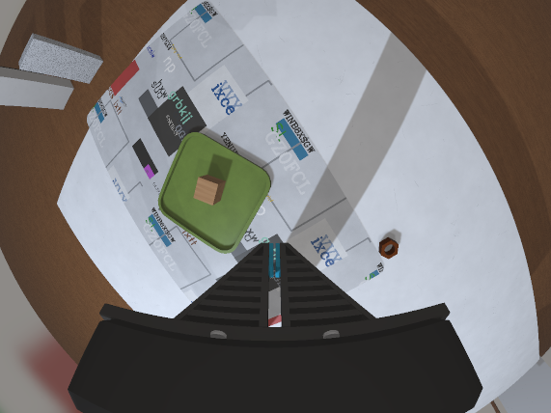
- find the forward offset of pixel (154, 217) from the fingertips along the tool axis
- Looking down the gripper's axis, the fingertips are behind pixel (154, 217) by 27.5 centimeters.
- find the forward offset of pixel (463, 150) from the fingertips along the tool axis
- Looking down the gripper's axis, the fingertips are behind pixel (463, 150) by 24.1 centimeters.
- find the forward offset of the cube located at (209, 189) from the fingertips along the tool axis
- Looking down the gripper's axis, the fingertips are behind the cube located at (209, 189) by 23.8 centimeters.
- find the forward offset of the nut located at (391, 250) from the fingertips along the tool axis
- Looking down the gripper's axis, the fingertips are behind the nut located at (391, 250) by 20.1 centimeters.
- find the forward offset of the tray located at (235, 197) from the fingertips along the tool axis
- Looking down the gripper's axis, the fingertips are behind the tray located at (235, 197) by 26.4 centimeters.
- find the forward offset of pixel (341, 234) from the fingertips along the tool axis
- Looking down the gripper's axis, the fingertips are behind pixel (341, 234) by 22.6 centimeters.
